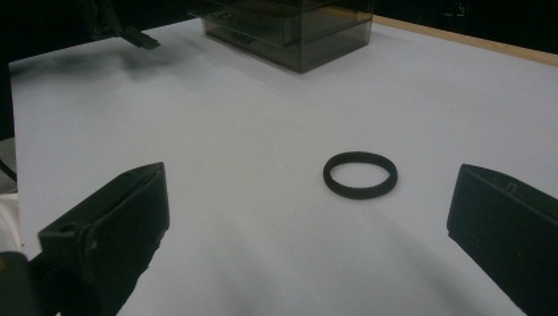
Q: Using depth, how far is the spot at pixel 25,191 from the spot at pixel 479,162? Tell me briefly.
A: Looks like 34.6 cm.
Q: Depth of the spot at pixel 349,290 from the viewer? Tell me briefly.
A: 14.8 cm or so.
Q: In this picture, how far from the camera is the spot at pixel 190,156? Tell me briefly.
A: 23.8 cm, roughly.
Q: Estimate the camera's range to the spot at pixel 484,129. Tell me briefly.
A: Looks like 24.2 cm.
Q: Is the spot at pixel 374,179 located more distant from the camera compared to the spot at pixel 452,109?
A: No.
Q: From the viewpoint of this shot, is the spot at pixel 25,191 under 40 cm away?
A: Yes.
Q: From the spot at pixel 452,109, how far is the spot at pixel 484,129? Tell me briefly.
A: Just about 3.4 cm.
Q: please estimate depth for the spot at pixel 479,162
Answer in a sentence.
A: That's 21.2 cm.
